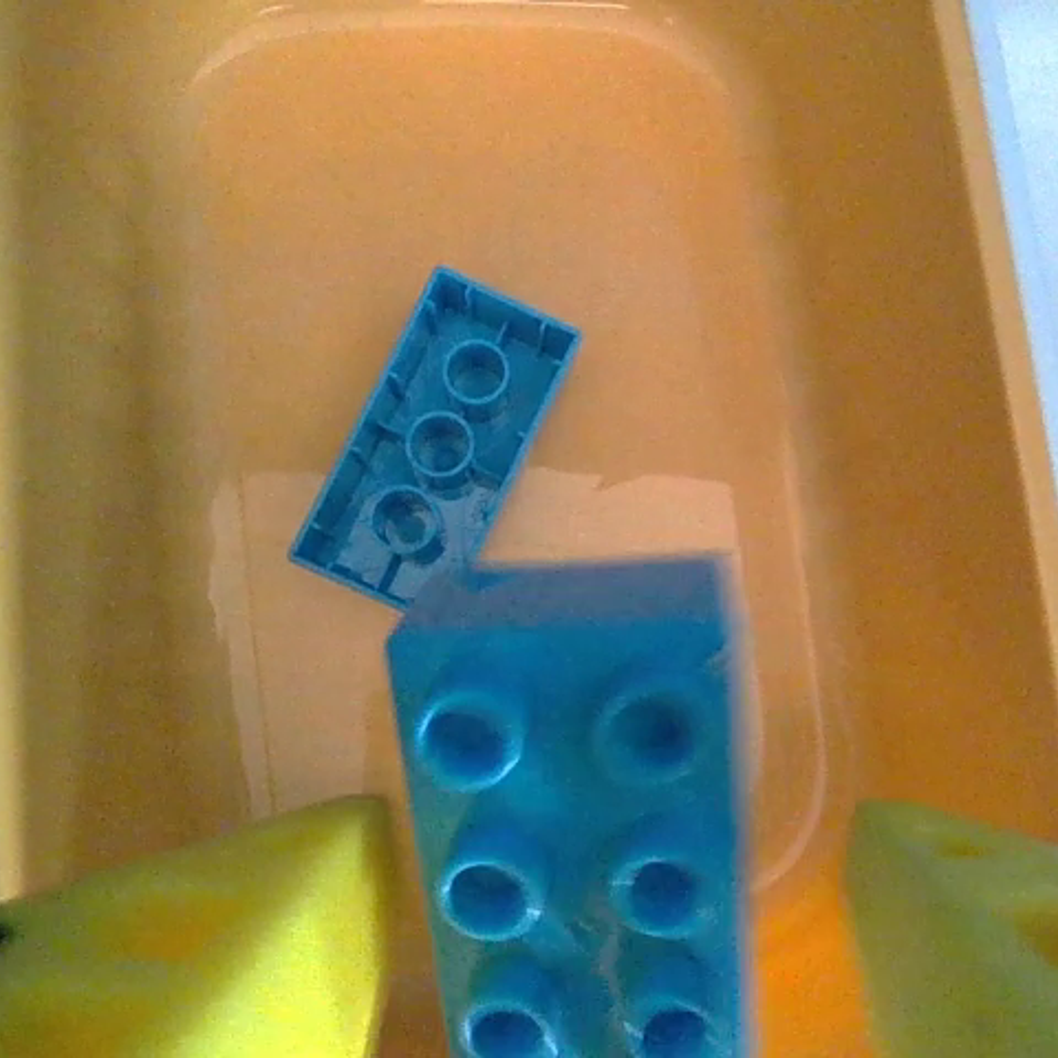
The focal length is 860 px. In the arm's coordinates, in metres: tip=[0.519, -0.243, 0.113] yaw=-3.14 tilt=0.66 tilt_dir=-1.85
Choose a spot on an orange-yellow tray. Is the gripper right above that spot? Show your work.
Orange-yellow tray: pixel (873, 441)
Where the gripper would land: (619, 843)
Gap right in the picture ≈ 0.069 m
Gap up in the picture ≈ 0.067 m
Picture right, in the arm's axes = (cos(yaw), sin(yaw)) = (cos(-3.14), sin(-3.14)) = (-1.000, -0.002)
Picture up, in the arm's axes = (-sin(yaw), cos(yaw)) = (0.002, -1.000)
Move = gap right * picture right + gap up * picture up = 0.069 * (-1.000, -0.002) + 0.067 * (0.002, -1.000) = (-0.069, -0.067) m
New position = tip + move = (0.519, -0.243) + (-0.069, -0.067) = (0.450, -0.310) m
Length of the move = sqrt((-0.069)^2 + (-0.067)^2) = 0.096 m
Lined up (within 0.02 m)? 0.096 >= 0.02, so no
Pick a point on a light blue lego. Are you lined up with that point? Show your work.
Light blue lego: pixel (567, 818)
Where the gripper would land: (619, 843)
Gap right in the picture ≈ -0.007 m
Gap up in the picture ≈ 0.005 m
Picture right, in the arm's axes = (cos(yaw), sin(yaw)) = (cos(-3.14), sin(-3.14)) = (-1.000, -0.002)
Picture up, in the arm's axes = (-sin(yaw), cos(yaw)) = (0.002, -1.000)
Move = gap right * picture right + gap up * picture up = -0.007 * (-1.000, -0.002) + 0.005 * (0.002, -1.000) = (0.007, -0.005) m
New position = tip + move = (0.519, -0.243) + (0.007, -0.005) = (0.526, -0.248) m
Length of the move = sqrt(0.007^2 + (-0.005)^2) = 0.009 m
Lined up (within 0.02 m)? 0.009 < 0.02, so yes
